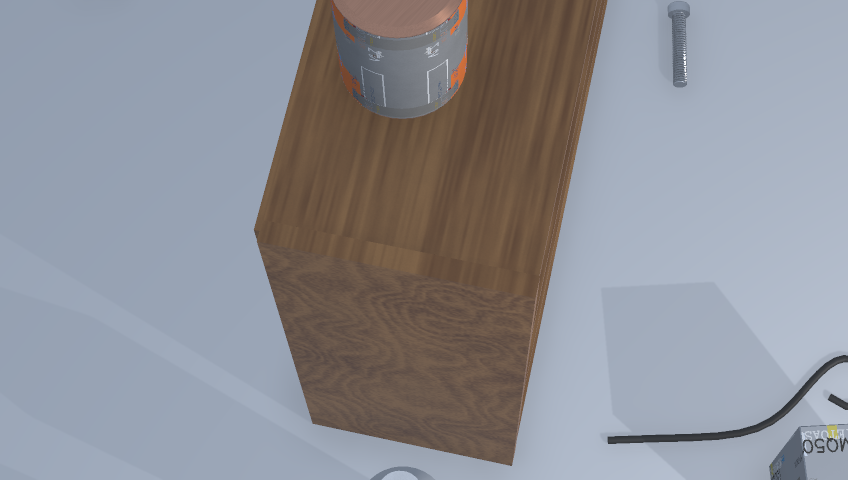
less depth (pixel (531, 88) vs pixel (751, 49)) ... Pixel (531, 88)
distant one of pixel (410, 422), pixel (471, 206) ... Pixel (410, 422)
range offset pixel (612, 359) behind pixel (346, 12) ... 0.47 m
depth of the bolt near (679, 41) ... 1.45 m
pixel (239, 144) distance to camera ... 1.44 m
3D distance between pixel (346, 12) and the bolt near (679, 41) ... 0.61 m
